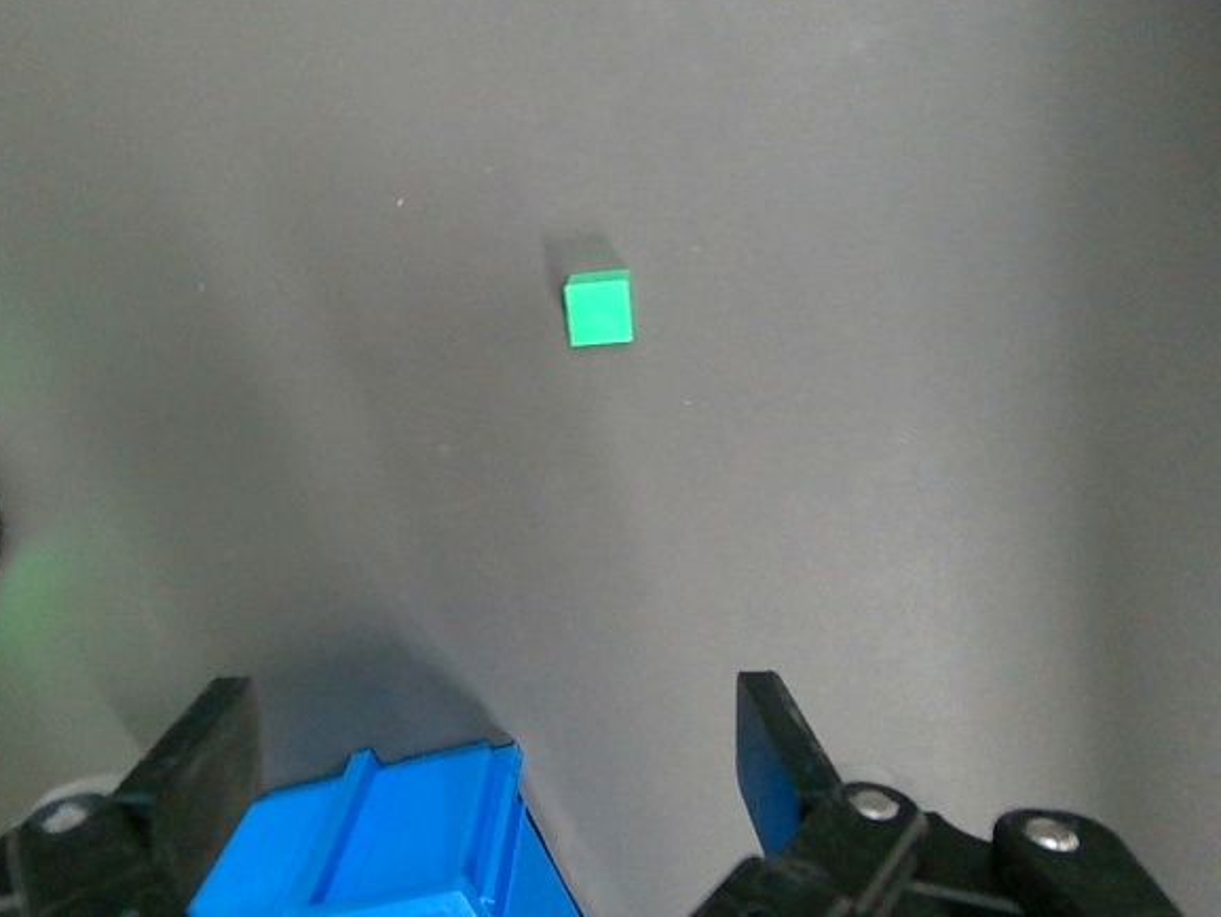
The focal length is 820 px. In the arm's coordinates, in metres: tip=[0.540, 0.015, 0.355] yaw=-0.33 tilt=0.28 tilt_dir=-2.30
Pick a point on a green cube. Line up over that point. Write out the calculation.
Green cube: at (598, 313)
Where the gripper would land: (597, 326)
Offset right in the image ~ 0.001 m
Offset up in the image ~ 0.008 m
Image right, in the arm's axes = (cos(yaw), sin(yaw)) = (cos(-0.33), sin(-0.33)) = (0.946, -0.324)
Image up, in the arm's axes = (-sin(yaw), cos(yaw)) = (0.324, 0.946)
Move = offset right * image right + offset up * image up = 0.001 * (0.946, -0.324) + 0.008 * (0.324, 0.946) = (0.004, 0.007) m
Target = tip + move = (0.540, 0.015) + (0.004, 0.007) = (0.544, 0.022) m
Length of the move = sqrt(0.004**2 + 0.007**2) = 0.008 m
Lined up before moving (within 0.02 m)? 0.008 < 0.02, so yes
